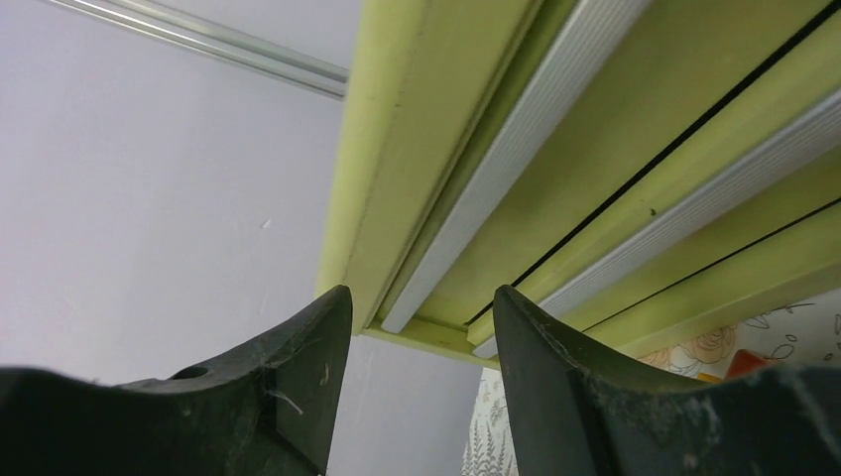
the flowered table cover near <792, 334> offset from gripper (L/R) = 140 mm right.
